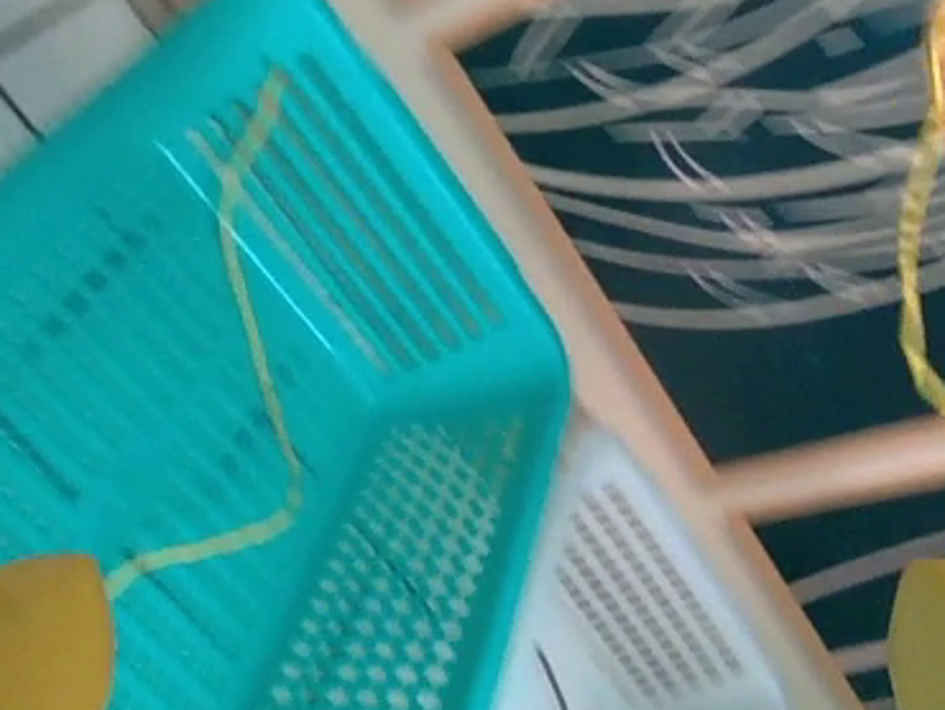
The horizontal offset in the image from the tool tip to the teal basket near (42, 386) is 17.2cm to the left.
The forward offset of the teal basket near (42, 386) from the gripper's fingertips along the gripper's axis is 25.0cm.
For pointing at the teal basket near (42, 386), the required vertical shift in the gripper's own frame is down.
